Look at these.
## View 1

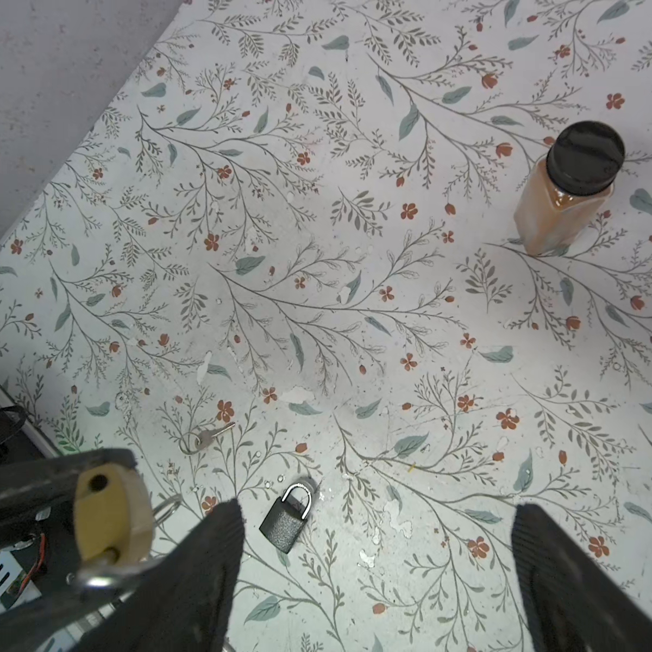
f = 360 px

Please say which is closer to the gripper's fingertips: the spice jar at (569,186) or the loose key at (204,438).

spice jar

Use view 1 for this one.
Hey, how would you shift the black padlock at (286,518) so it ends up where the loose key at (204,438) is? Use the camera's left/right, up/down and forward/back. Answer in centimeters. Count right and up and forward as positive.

[-8.6, 5.1, 3.7]

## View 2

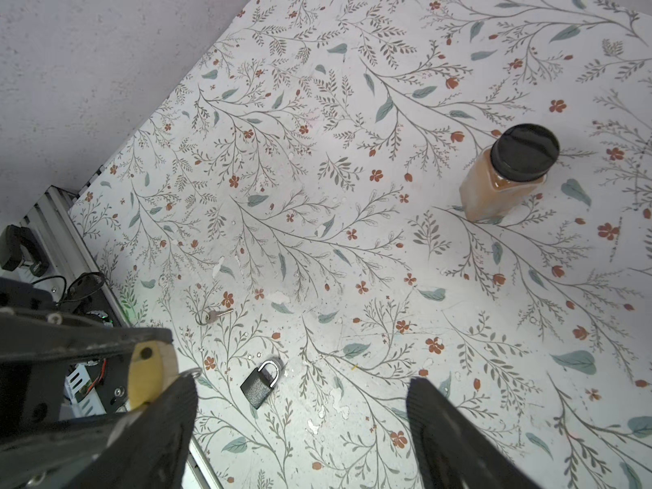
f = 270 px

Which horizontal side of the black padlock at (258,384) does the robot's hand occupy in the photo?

right

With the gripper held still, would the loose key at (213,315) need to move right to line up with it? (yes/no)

Yes

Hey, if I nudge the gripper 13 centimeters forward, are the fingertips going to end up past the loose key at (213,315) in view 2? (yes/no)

No

